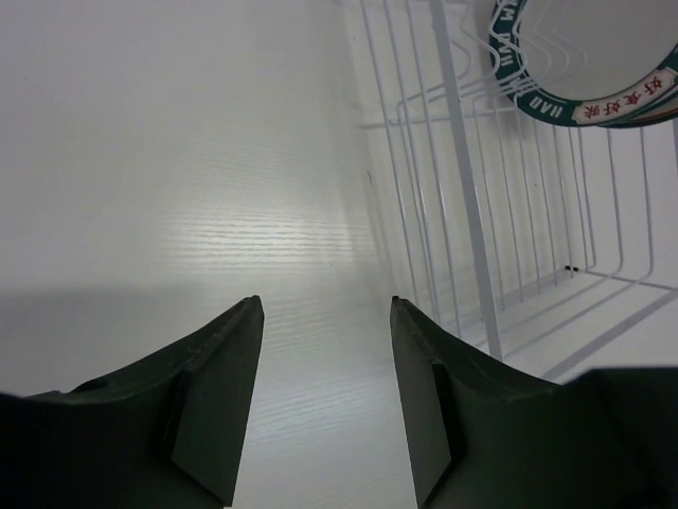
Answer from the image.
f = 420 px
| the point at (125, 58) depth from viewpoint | 25.8 centimetres |
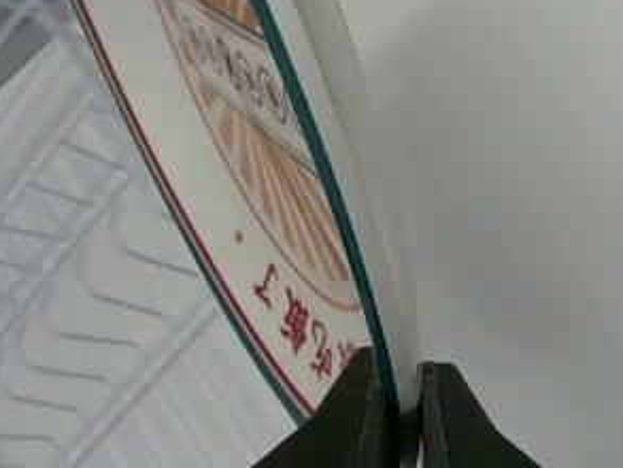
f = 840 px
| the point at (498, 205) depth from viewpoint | 42.3 centimetres |
